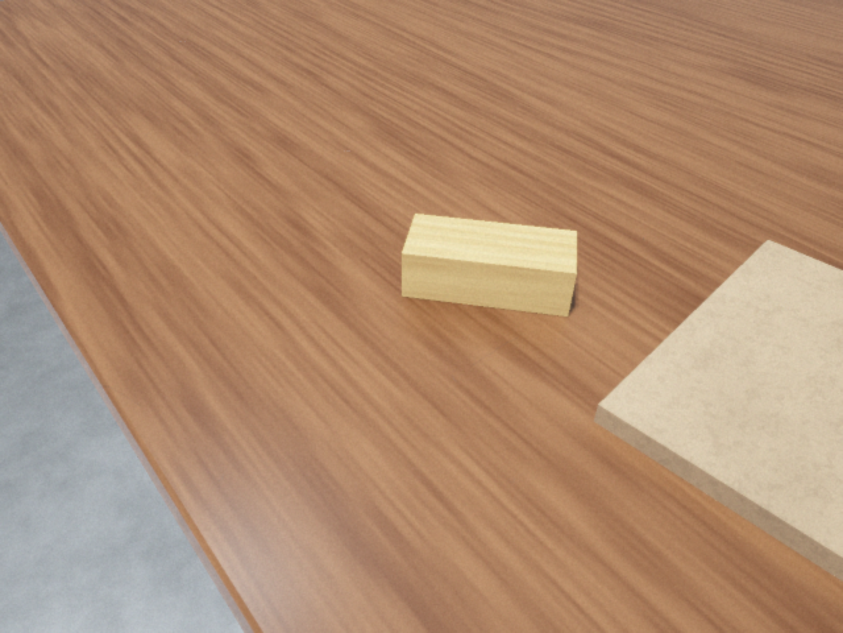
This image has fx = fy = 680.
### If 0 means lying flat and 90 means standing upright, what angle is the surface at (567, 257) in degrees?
0 deg

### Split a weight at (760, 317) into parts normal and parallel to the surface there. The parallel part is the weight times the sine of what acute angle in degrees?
0 deg

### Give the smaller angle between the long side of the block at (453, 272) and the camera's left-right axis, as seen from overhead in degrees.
10 deg

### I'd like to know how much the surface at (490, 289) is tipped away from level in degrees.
90 deg

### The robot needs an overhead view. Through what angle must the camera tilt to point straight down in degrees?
49 deg

